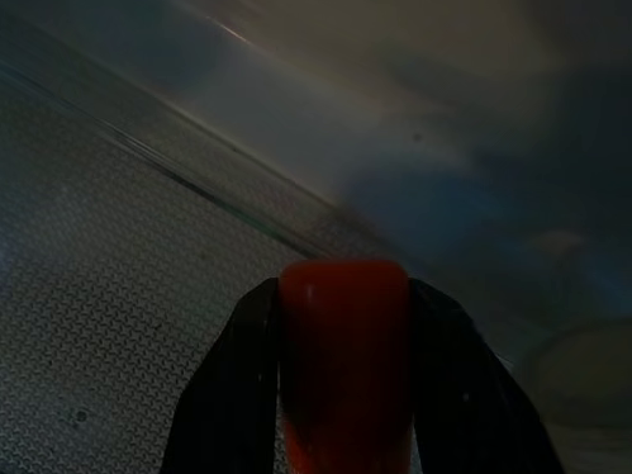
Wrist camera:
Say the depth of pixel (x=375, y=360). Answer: 3.5 inches.
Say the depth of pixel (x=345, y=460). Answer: 3.6 inches.
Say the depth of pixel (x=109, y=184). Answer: 5.9 inches.
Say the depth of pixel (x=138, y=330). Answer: 5.9 inches.
